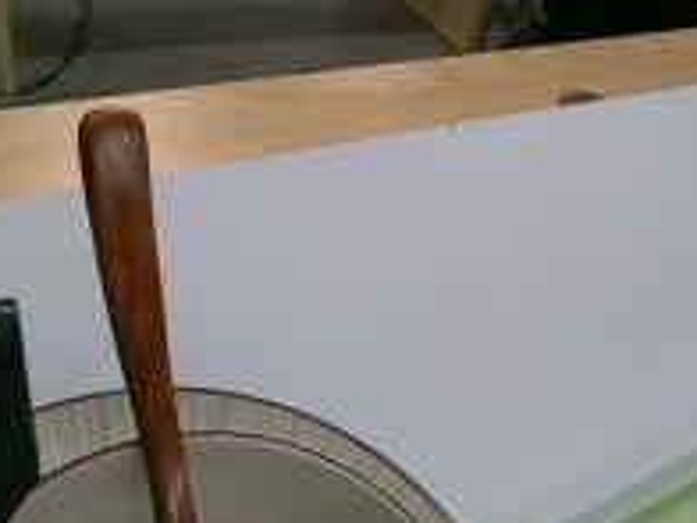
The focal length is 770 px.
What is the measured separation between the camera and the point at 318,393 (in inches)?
11.35

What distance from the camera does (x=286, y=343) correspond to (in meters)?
0.305

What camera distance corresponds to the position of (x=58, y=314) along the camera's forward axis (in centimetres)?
28.9

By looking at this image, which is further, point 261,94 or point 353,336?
point 261,94

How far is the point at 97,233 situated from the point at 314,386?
13.4 cm

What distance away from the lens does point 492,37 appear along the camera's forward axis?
2003 mm

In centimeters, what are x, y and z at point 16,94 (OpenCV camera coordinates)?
(-67.6, -33.8, 157.8)

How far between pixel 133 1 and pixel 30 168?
1740mm

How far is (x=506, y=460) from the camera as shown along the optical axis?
11.20 inches

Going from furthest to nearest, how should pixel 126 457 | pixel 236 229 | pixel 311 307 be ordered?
pixel 236 229 → pixel 311 307 → pixel 126 457

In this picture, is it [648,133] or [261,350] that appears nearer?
[261,350]

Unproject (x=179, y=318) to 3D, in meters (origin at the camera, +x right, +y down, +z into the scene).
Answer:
(-0.066, 0.023, 0.301)

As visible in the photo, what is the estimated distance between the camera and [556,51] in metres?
0.617

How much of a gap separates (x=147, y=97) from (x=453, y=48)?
1776 mm

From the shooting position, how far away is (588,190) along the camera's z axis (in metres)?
0.435

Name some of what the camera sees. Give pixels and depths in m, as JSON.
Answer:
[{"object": "spoon", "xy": [140, 314], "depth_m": 0.173}]

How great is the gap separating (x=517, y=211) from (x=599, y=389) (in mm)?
116

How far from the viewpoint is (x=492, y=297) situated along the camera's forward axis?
0.352 metres
